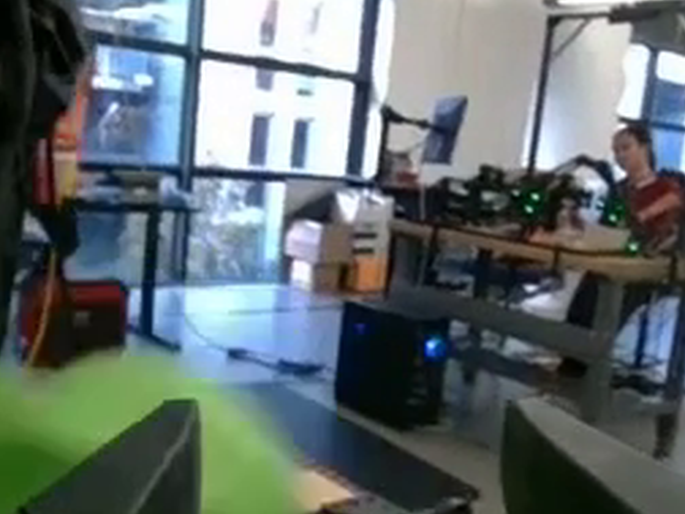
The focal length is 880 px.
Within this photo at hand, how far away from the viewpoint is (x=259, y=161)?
5.477 m

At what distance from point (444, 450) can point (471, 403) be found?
1.875 ft

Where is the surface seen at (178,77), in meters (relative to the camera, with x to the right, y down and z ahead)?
(-0.958, -1.035, 5.116)

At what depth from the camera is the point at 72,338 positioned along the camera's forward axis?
4.157 meters

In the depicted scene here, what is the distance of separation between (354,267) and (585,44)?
1912 mm

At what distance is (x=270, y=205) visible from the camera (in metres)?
5.530

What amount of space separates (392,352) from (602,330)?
34.55 inches

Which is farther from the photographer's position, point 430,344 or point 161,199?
point 161,199

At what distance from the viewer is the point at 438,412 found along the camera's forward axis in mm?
3828

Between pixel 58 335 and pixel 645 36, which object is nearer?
pixel 58 335

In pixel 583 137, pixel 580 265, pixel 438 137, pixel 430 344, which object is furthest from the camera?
pixel 583 137

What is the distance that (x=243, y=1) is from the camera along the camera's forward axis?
5284 mm

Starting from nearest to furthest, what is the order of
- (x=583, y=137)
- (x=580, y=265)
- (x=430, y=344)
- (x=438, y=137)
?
(x=580, y=265)
(x=430, y=344)
(x=438, y=137)
(x=583, y=137)

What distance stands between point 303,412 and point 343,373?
286mm

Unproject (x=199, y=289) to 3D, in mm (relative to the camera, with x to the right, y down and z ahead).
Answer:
(-880, 202, 5376)

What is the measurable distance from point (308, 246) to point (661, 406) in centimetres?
257.3

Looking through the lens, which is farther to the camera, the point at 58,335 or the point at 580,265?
the point at 58,335

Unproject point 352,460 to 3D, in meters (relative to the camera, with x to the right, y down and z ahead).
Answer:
(0.031, 0.753, 3.241)

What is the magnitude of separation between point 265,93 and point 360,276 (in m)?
1.301

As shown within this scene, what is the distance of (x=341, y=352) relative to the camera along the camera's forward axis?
3.972 metres

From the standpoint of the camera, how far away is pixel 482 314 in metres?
3.587

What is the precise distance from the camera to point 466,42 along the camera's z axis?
5.591 m

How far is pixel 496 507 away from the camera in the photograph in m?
2.950
